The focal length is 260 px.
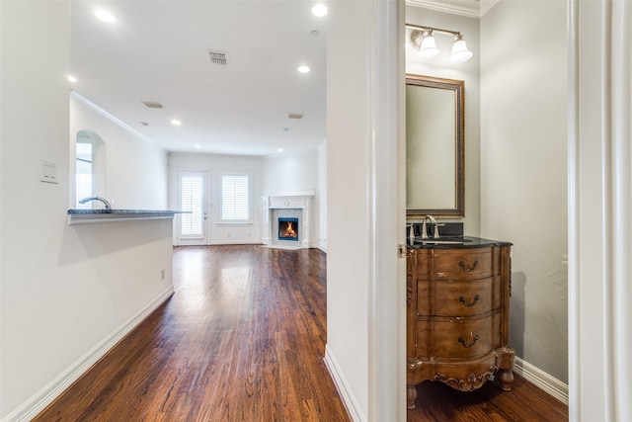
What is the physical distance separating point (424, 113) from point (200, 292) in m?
3.26

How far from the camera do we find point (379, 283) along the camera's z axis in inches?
43.6

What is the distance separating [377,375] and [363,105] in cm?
120

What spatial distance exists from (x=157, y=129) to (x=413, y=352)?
6339mm

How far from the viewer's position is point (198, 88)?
3.71m

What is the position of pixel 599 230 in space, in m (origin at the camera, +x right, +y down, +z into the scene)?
(0.42, 0.03, 0.39)

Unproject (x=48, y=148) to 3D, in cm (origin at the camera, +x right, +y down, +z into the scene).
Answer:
(-149, -35, 146)

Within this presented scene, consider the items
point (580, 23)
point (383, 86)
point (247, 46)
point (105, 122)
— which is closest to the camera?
point (580, 23)

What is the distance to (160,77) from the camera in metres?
3.43

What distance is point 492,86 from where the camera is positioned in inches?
74.9

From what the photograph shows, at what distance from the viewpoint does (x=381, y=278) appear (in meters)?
1.11

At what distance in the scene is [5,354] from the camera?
4.00ft

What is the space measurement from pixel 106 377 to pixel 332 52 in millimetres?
2568

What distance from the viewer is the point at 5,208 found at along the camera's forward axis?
4.00 ft

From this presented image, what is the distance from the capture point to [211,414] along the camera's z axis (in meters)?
1.37

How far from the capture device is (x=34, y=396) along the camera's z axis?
1352mm

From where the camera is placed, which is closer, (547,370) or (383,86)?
(383,86)

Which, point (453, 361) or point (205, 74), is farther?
point (205, 74)

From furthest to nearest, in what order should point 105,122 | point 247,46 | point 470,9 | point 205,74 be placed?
point 105,122 > point 205,74 > point 247,46 > point 470,9

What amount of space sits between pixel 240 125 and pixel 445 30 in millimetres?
4215

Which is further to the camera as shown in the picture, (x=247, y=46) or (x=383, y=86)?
(x=247, y=46)

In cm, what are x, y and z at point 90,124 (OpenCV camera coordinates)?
(-379, -146, 438)

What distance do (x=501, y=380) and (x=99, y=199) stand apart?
3.21 m
